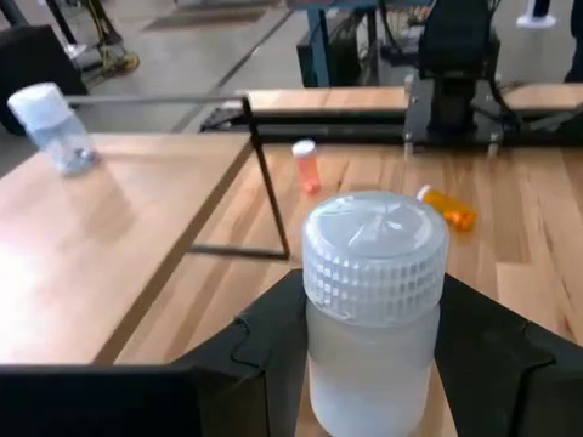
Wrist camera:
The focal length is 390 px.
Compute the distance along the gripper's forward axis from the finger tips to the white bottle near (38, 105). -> 0.197 m along the approach axis.
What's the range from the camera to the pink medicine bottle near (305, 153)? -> That's 0.467 m.
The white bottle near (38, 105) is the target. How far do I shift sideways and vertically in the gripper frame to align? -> To line the gripper up with the white bottle near (38, 105) in its own frame, it should move 0.229 m to the left and 0.039 m up.
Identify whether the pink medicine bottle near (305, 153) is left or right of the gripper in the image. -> Left, I think.
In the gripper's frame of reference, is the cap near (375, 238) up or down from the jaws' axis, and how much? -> I'd say 0.023 m up.
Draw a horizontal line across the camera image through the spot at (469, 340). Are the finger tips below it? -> No.
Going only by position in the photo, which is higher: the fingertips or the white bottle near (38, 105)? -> The white bottle near (38, 105) is higher in the photo.
